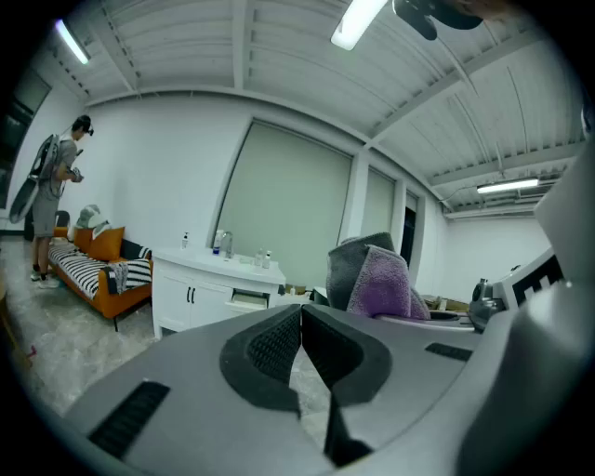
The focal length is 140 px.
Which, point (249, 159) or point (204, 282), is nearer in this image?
point (204, 282)

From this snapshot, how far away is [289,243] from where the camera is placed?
1.720m

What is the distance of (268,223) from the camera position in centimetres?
163.3

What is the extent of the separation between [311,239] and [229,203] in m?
1.101

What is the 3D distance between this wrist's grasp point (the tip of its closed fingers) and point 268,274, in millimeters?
977

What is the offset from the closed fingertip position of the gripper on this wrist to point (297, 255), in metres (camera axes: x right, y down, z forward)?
(-0.028, 0.181, 1.647)

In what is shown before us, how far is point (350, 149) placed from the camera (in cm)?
184.6

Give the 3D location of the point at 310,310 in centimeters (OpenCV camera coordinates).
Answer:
(0.8, 5.4, 9.4)

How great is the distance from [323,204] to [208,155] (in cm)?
151.8

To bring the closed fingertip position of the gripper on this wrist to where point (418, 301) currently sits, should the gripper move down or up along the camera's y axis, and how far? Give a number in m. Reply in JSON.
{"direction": "down", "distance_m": 0.022}

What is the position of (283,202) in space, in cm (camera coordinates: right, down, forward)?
(-20.1, -42.2, 168.1)

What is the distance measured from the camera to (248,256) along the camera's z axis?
1.569 meters

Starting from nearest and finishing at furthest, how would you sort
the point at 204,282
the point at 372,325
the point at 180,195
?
1. the point at 372,325
2. the point at 204,282
3. the point at 180,195

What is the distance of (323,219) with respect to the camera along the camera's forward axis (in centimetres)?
185.1

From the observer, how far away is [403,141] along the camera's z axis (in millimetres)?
1656

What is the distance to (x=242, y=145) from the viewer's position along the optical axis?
1508 mm

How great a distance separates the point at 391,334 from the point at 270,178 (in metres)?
1.792

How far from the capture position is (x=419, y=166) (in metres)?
2.014

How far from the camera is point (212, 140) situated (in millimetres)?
1250

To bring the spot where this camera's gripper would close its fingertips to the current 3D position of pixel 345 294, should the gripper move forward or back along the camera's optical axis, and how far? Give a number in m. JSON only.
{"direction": "forward", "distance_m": 0.043}

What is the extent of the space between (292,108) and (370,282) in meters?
2.125

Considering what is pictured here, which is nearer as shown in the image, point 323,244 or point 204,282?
point 204,282

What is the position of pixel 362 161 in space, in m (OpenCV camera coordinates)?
(0.934, -1.129, 1.853)

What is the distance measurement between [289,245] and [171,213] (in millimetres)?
1376

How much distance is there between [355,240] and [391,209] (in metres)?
2.673

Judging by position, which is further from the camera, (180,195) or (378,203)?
(378,203)

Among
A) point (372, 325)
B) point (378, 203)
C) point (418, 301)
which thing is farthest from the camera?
point (378, 203)
